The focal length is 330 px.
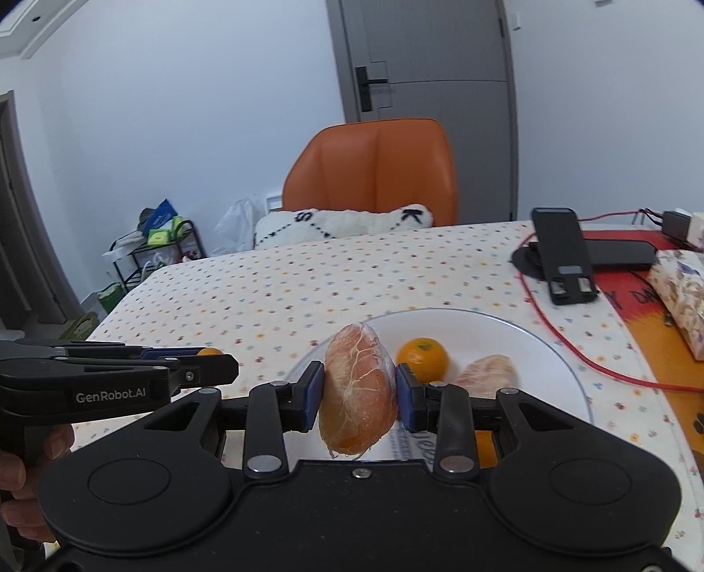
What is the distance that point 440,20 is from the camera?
3.823 ft

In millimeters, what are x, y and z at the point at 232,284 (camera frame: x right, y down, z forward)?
(-185, -9, 448)

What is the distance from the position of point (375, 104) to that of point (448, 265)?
4.452 feet

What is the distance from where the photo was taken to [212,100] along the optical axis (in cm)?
141.1

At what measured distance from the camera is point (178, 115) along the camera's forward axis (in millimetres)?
1443

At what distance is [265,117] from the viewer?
4.858 ft

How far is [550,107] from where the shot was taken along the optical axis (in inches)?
41.07

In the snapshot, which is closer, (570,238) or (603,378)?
(603,378)

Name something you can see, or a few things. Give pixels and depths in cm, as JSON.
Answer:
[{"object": "phone stand", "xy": [561, 260], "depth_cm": 31.4}, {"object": "mandarin", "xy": [423, 359], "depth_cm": 22.8}]

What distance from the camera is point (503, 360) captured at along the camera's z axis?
0.21m

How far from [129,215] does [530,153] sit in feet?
7.93

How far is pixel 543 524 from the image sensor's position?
1.42 inches

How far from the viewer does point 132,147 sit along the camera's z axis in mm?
1517

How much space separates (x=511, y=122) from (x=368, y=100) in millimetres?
746

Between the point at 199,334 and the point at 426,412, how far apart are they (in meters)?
0.34

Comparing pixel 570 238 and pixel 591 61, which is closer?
pixel 570 238

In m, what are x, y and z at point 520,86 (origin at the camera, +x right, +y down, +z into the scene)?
(0.782, -1.009, 1.252)

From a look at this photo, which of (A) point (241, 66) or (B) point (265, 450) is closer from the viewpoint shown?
(B) point (265, 450)
